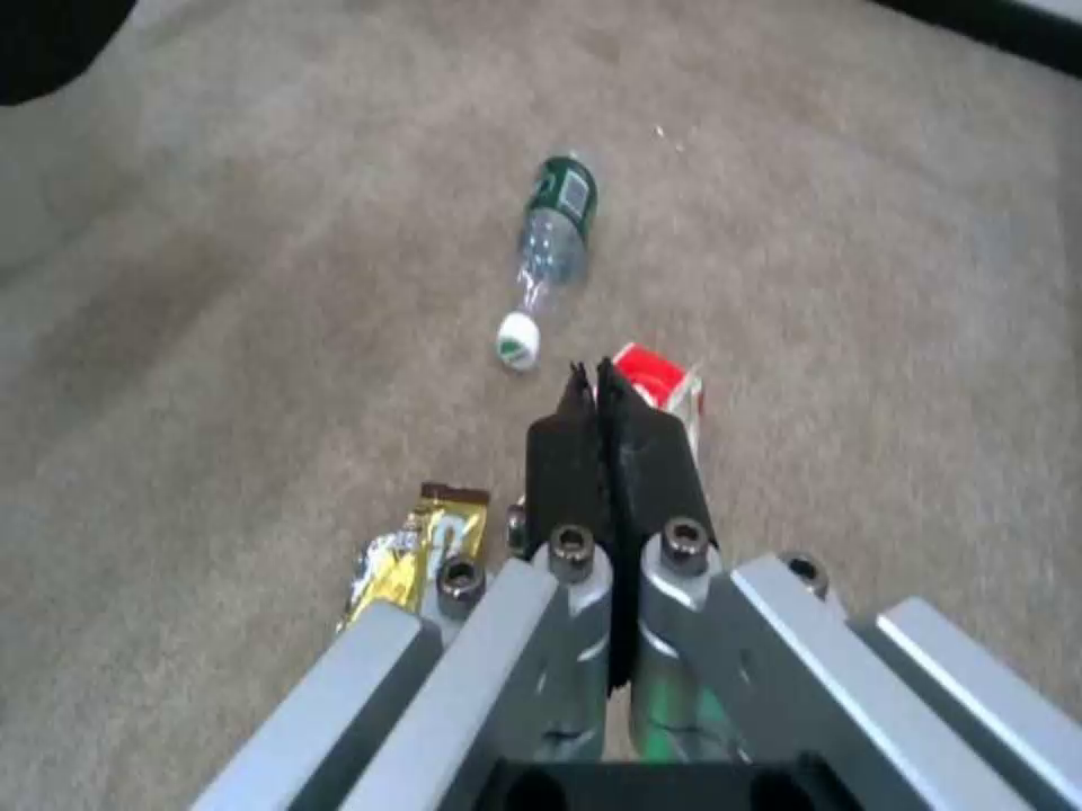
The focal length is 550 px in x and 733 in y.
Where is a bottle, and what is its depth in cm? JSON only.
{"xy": [561, 206], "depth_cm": 45.2}
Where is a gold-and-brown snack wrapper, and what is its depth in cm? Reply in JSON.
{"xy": [457, 510], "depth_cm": 36.5}
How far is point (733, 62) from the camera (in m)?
0.719
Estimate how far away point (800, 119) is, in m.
0.664
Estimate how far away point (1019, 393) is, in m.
0.473
